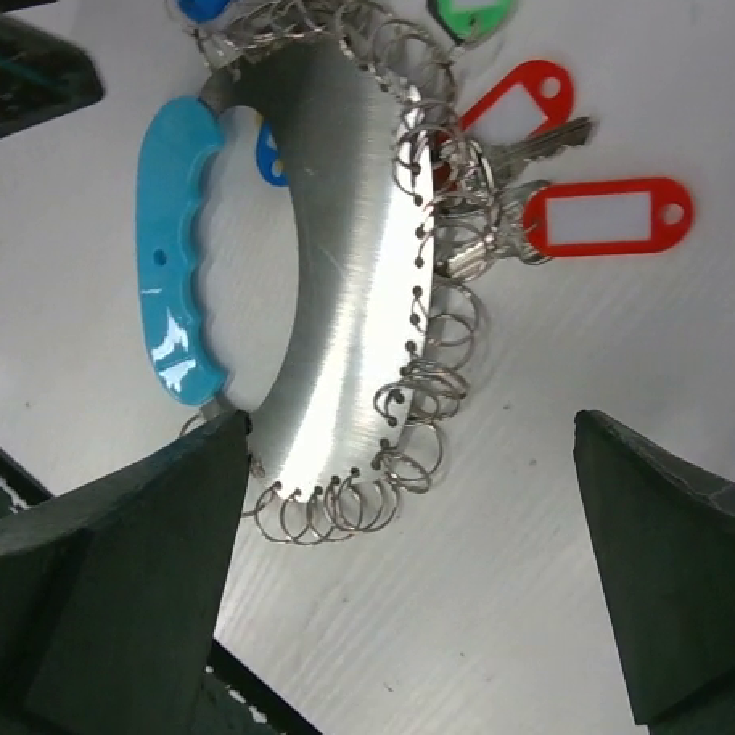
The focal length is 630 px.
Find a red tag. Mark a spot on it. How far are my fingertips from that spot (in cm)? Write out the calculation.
Where the fingertips would meet: pixel (412, 422), depth ≈ 14.9 cm
Red tag: pixel (642, 213), depth ≈ 18.2 cm
Forward = object depth - fingertip depth = 18.2 - 14.9 = 3.3 cm
Right of the fingertips ≈ 6.7 cm
Down from the fingertips ≈ -5.7 cm
Distance = √(forward² + right² + down²) = √(3.3² + 6.7² + (-5.7)²) = 9.4 cm
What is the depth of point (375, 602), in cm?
24.4
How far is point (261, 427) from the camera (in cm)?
24.7
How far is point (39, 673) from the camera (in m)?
0.066
